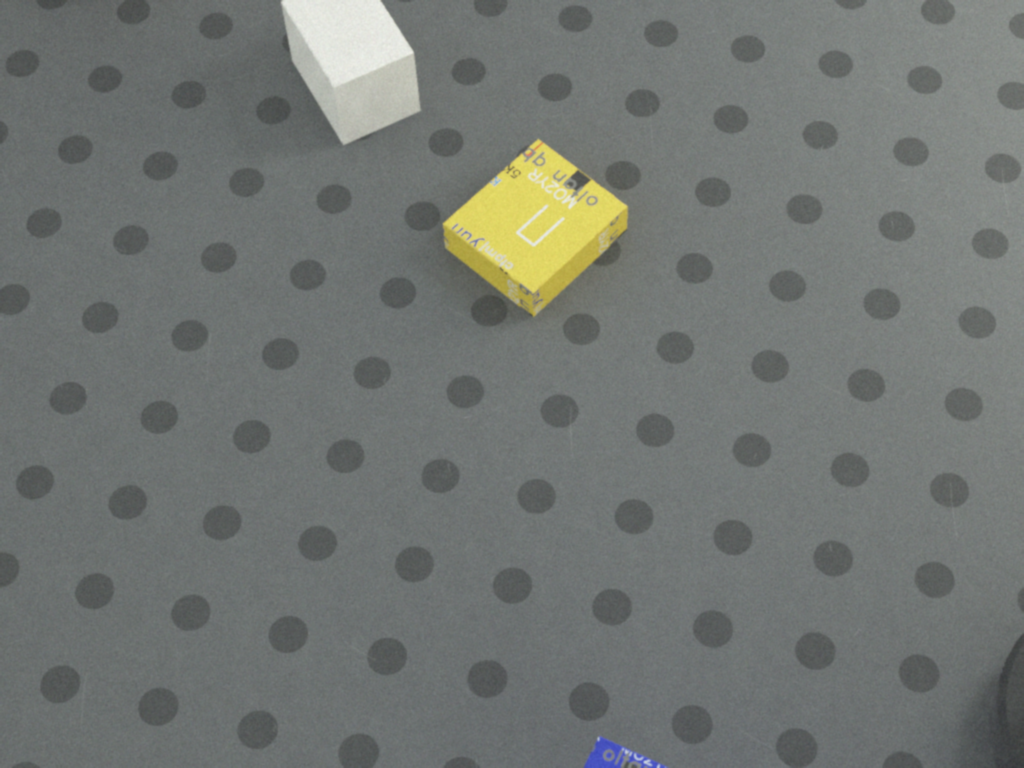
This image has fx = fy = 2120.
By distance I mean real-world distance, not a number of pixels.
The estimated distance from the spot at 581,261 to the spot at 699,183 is 0.10 m.
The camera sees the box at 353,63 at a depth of 1.29 m.
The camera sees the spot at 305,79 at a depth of 1.35 m.
